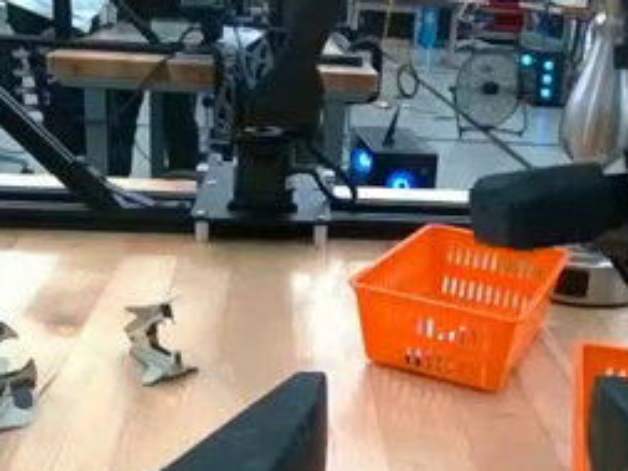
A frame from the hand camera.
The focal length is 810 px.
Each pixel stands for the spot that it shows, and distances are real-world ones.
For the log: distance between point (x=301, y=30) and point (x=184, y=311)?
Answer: 0.236 m
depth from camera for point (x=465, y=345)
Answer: 0.482 m
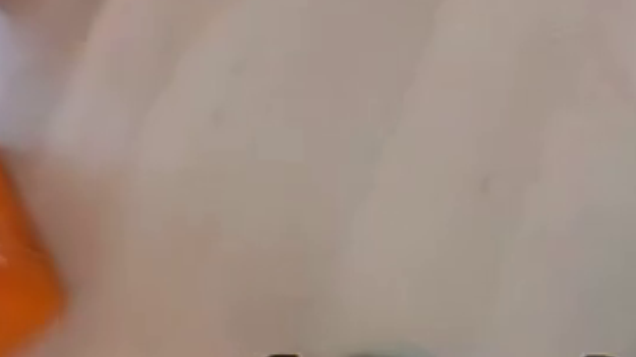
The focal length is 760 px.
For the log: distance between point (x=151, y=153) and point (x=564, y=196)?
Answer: 0.150 m
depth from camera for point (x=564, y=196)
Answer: 0.220 m
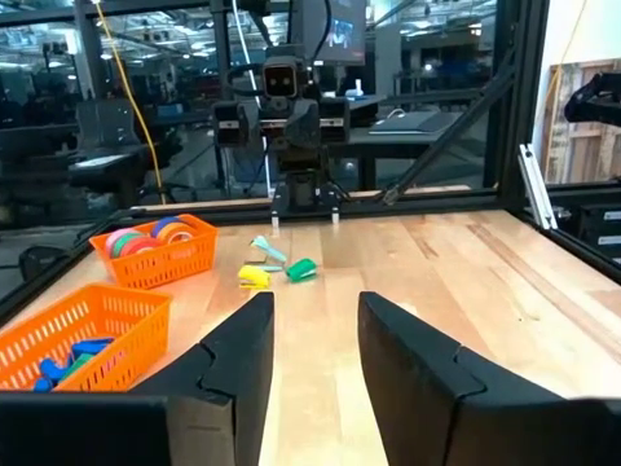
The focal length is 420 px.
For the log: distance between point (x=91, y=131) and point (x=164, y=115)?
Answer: 0.657 m
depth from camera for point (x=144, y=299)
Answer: 0.407 m
